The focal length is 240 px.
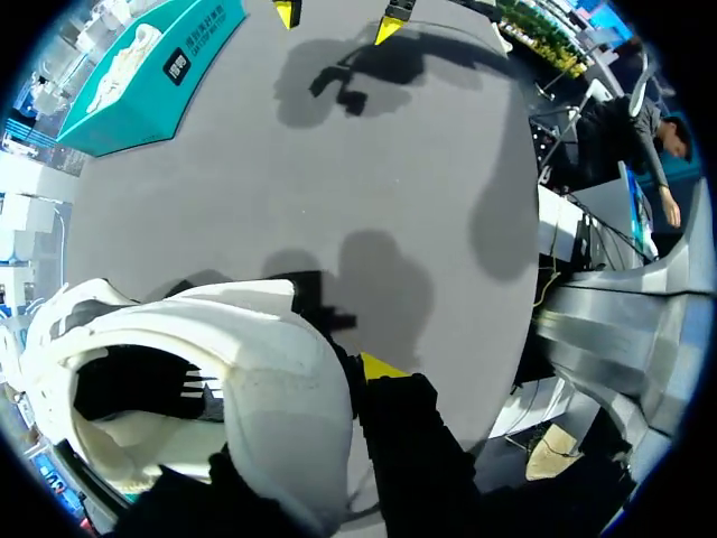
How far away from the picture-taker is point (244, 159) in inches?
10.54

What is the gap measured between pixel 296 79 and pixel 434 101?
0.213 m

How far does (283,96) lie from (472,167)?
0.952 feet

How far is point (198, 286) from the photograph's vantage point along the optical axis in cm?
26.7

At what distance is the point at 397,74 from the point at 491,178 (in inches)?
8.65

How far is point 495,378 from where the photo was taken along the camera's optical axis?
0.961ft

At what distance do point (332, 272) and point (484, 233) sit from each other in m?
0.213

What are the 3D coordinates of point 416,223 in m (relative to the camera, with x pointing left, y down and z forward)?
(-0.080, -0.055, 0.282)

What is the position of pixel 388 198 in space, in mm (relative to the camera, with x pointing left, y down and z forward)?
(-45, -85, 280)

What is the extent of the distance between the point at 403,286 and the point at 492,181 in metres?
0.208

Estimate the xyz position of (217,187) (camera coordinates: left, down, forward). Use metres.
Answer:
(0.177, -0.107, 0.266)

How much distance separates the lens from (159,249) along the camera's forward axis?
0.859ft

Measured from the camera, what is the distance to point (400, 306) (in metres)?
0.283

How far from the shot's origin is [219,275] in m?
0.269

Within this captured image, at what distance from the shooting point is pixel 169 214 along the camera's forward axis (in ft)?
0.859

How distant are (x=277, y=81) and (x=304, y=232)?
0.251 metres

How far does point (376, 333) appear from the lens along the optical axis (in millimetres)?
282

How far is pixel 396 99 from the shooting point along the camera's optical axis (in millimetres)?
278

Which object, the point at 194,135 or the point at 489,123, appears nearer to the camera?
the point at 194,135
